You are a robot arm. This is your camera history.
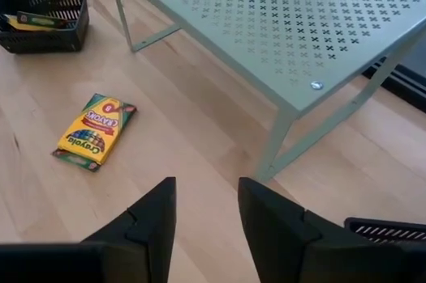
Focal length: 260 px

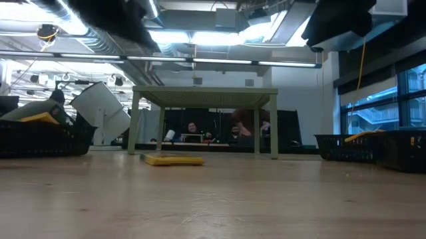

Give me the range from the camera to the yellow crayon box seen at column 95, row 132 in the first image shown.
35.7 centimeters.
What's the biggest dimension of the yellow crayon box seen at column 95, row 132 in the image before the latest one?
11.1 centimeters.
